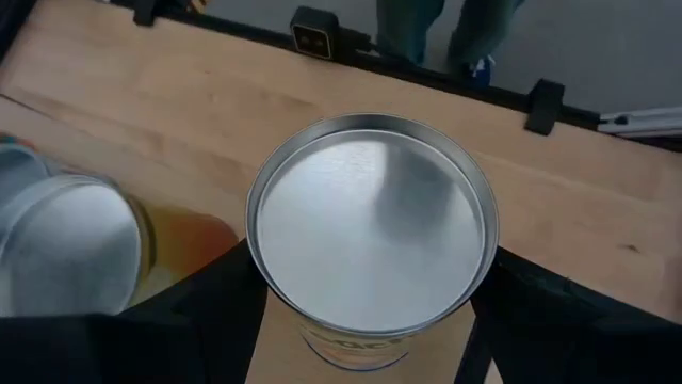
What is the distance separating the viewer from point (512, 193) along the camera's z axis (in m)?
0.350

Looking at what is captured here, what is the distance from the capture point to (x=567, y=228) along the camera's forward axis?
0.335m

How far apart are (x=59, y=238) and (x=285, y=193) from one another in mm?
108

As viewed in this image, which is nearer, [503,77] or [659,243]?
[659,243]

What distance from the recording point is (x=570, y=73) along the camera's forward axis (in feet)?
3.931

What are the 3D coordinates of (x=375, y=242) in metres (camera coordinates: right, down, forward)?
(0.009, 0.013, 0.096)

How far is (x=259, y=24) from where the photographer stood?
0.445 metres

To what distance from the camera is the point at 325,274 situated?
0.304 feet

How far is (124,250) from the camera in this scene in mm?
134

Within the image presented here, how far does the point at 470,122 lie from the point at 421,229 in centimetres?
31.3

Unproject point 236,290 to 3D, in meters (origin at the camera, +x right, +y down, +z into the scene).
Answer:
(-0.023, 0.020, 0.073)

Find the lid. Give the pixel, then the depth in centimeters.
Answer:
(372, 232), 9.7 centimeters

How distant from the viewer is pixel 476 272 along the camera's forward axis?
0.291 ft

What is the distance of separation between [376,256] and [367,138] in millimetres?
38

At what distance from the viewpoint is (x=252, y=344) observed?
86 mm

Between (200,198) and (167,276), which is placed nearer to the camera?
(167,276)

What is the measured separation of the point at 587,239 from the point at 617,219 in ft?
0.117

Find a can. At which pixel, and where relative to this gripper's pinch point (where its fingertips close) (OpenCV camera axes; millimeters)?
(64, 251), offset (-122, 3, 28)

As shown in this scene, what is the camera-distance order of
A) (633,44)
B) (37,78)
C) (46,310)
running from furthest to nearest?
(633,44) → (37,78) → (46,310)
